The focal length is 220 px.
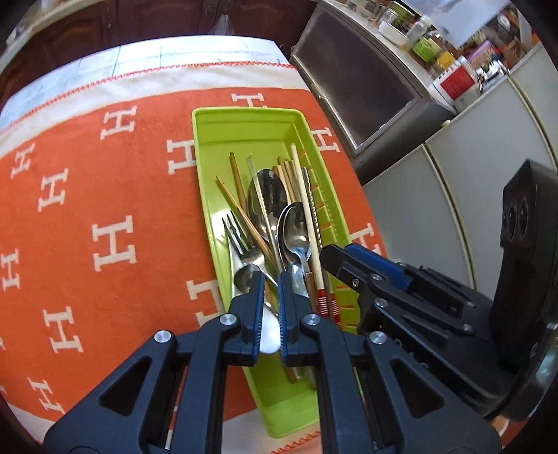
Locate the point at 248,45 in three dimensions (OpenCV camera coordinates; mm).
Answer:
(-49, -352, 326)

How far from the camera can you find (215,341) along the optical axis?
6.3cm

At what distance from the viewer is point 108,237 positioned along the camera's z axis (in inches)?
6.13

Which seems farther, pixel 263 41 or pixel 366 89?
pixel 366 89

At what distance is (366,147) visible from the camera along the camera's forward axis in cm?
59.6

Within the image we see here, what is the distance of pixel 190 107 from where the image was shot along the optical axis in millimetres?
228

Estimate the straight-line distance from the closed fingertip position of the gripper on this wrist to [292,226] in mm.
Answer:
75

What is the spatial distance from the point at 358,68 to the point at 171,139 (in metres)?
0.628

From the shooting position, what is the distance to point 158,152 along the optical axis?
7.76 inches

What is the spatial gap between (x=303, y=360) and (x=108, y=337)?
6.99 inches

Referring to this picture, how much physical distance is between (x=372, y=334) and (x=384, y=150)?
65.8 centimetres

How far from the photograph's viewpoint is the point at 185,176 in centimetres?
19.9

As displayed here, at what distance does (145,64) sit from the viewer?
235 millimetres

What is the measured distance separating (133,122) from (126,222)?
0.125 metres

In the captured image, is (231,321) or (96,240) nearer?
(231,321)

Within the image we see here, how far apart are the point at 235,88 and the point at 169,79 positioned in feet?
0.329

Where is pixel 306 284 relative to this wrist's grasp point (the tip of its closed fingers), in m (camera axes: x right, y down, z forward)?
(0.029, 0.021, 0.047)

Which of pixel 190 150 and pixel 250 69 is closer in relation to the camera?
pixel 190 150

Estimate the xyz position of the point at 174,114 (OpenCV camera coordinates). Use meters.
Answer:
(-0.119, -0.128, 0.218)

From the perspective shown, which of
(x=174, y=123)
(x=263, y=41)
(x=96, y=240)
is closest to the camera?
(x=96, y=240)

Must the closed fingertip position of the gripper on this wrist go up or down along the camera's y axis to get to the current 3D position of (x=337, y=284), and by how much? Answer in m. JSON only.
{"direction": "down", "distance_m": 0.028}

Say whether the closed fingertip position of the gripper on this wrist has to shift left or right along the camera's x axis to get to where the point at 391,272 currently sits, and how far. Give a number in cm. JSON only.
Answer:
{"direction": "right", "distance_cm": 7.7}

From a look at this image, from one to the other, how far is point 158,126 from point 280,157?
149mm

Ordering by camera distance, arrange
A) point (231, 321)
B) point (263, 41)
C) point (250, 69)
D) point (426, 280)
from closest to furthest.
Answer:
point (231, 321)
point (426, 280)
point (250, 69)
point (263, 41)

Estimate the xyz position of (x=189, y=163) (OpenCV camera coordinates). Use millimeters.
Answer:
(-86, -58, 205)

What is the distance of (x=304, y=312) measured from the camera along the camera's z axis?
8.3cm

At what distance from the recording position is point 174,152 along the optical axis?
203mm
